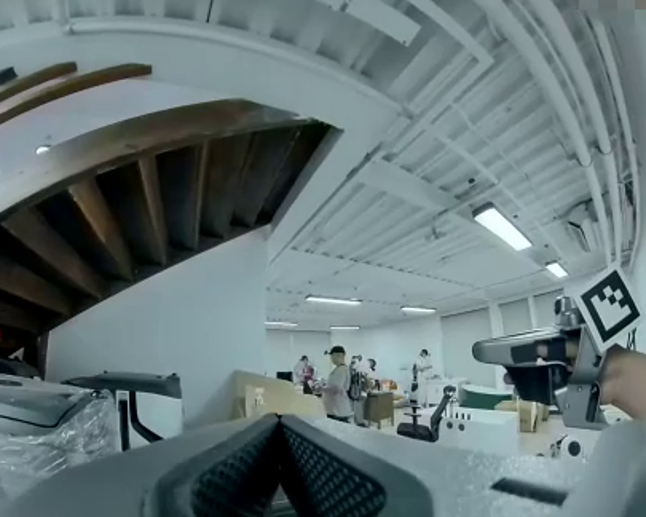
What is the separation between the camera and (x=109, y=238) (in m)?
0.949

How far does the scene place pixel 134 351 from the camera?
133.0cm

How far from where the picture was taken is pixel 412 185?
1879 millimetres

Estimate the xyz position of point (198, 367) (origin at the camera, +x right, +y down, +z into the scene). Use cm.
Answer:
(-93.8, 82.8, 154.8)

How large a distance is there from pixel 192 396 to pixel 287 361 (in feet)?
13.829

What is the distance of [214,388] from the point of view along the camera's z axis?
1.560 meters

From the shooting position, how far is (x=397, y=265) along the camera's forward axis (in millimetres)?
3762

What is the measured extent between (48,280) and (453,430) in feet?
15.312

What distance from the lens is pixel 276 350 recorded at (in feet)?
17.635

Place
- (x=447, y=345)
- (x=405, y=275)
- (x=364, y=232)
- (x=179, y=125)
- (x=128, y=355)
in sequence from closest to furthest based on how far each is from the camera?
1. (x=179, y=125)
2. (x=128, y=355)
3. (x=364, y=232)
4. (x=405, y=275)
5. (x=447, y=345)

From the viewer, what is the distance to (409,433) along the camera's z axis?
280.9 cm

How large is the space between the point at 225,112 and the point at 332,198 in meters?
1.016

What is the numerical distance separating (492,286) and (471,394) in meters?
2.290

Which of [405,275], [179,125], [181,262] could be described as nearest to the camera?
[179,125]

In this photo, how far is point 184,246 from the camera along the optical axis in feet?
5.511

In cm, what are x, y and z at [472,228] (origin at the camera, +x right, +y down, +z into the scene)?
(147.9, -32.2, 230.7)

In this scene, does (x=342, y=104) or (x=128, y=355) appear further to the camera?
(x=128, y=355)

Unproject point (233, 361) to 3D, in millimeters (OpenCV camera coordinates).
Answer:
(-707, 827, 1728)

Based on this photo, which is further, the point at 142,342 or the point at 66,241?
the point at 142,342

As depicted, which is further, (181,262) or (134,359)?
(181,262)

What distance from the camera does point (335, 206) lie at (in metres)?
2.303

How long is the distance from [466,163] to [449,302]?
444.0cm

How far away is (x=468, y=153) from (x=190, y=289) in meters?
2.143
